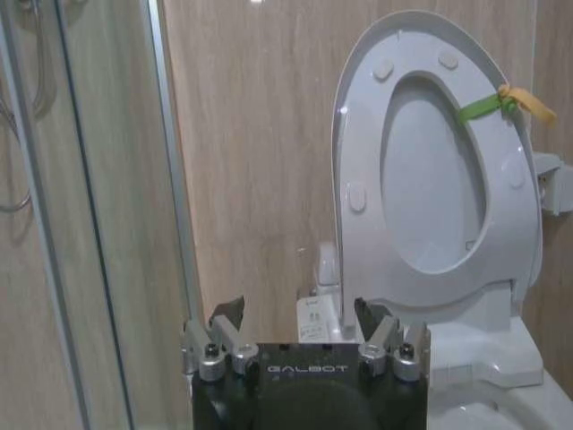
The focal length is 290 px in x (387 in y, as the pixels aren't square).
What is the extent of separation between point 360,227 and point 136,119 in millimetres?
610

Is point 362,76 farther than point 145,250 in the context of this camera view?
No

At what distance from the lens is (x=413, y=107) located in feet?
2.012

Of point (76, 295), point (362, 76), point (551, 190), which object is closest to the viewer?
point (76, 295)

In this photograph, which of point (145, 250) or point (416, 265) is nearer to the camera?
point (416, 265)

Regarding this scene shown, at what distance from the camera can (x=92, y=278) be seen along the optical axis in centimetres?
55.9

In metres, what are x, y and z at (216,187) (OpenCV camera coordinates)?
(-0.215, -0.072, 0.874)

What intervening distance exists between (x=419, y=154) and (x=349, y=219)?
0.654ft

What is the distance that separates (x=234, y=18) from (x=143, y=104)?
1.027 ft

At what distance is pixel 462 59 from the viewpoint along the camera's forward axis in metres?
0.585

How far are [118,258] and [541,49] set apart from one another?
1233 millimetres

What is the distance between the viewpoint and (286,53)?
84.4 cm

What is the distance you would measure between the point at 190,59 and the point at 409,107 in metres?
0.609

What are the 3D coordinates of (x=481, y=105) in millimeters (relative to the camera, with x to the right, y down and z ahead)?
(382, -169, 564)

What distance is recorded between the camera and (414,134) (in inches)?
24.05

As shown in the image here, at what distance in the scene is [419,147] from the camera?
0.609m

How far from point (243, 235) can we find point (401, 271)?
49.0cm

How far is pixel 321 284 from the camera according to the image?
75.1 cm

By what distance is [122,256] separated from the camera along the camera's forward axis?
2.253 ft

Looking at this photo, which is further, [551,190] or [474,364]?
[551,190]

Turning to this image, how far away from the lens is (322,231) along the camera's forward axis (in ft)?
2.985

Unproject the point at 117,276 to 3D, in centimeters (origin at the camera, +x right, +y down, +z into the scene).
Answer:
(-39.2, 9.8, 66.7)

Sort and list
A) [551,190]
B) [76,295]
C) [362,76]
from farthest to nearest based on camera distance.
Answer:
1. [551,190]
2. [362,76]
3. [76,295]
